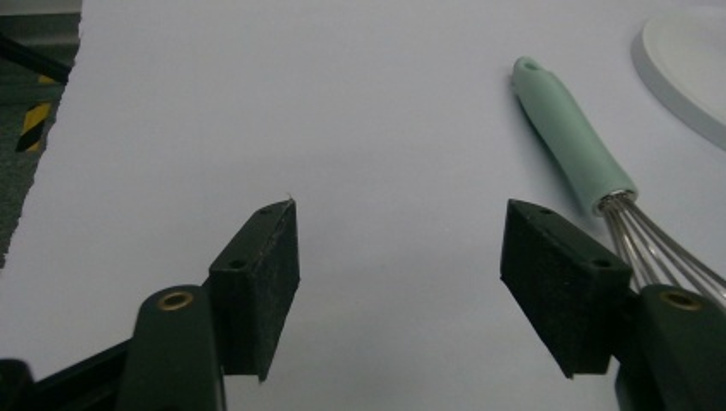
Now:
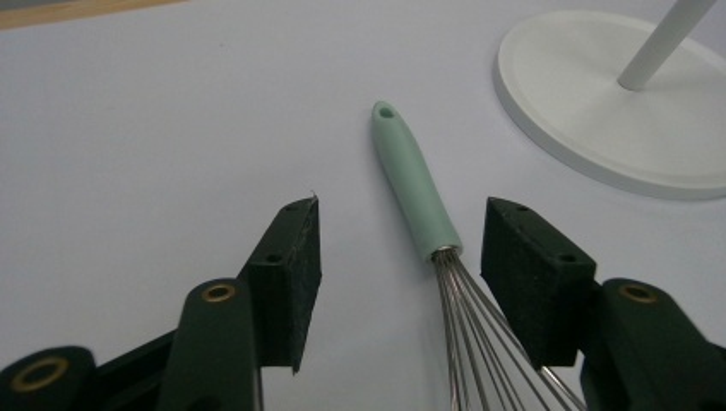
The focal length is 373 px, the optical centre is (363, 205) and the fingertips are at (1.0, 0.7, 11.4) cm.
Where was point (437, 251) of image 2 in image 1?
[608, 195]
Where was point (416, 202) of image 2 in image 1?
[577, 147]
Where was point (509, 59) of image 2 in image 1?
[653, 38]
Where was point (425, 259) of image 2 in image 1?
[592, 205]
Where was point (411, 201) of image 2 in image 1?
[570, 146]
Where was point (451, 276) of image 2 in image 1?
[625, 222]
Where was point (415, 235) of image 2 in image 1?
[573, 181]
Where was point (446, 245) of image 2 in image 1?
[621, 189]
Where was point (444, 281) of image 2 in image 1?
[617, 228]
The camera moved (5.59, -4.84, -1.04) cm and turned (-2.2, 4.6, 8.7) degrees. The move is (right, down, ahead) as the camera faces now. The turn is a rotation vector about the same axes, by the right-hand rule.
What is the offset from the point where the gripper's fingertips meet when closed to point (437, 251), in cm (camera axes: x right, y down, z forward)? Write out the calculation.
Match in image 1: (608, 195)
Lens distortion: small
Corrected for the turn = (608, 195) rotated by (2.2, -4.6, -8.7) degrees = (563, 148)
Parallax in x = 563 - 437 = 126 px
Pixels from centre = 563 - 363 = 200 px
Depth = (focal length * move right - pixels from centre * move ahead) / parallax = (373 * 5.59 - 200 * (-1.04)) / 126 = (2085.07 - (-208)) / 126 = 2293.07 / 126 = 18.2 cm
Right of the camera = (x - centre x) * depth / focal length = (437 - 363) * 18.2 / 373 = 3.6 cm
Down from the camera = (y - centre y) * depth / focal length = (251 - 205) * 18.2 / 373 = 2.2 cm
From the fingertips = (right, down, depth) - fingertips = (3.6, 2.2, 18.2) - (1.0, 0.7, 11.4) = (2.6, 1.5, 6.8) cm
Would closing now pinch that exact spot? no
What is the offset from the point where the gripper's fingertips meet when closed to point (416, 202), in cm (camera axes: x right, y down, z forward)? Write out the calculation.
Match in image 1: (577, 147)
Lens distortion: small
Corrected for the turn = (577, 147) rotated by (2.2, -4.6, -8.7) degrees = (529, 106)
Parallax in x = 529 - 416 = 113 px
Pixels from centre = 529 - 363 = 166 px
Depth = (focal length * move right - pixels from centre * move ahead) / parallax = (373 * 5.59 - 166 * (-1.04)) / 113 = (2085.07 - (-172.64)) / 113 = 2257.71 / 113 = 20.0 cm
Right of the camera = (x - centre x) * depth / focal length = (416 - 363) * 20.0 / 373 = 2.8 cm
Down from the camera = (y - centre y) * depth / focal length = (202 - 205) * 20.0 / 373 = -0.2 cm
From the fingertips = (right, down, depth) - fingertips = (2.8, -0.2, 20.0) - (1.0, 0.7, 11.4) = (1.8, -0.9, 8.6) cm
Would closing now pinch that exact spot? no
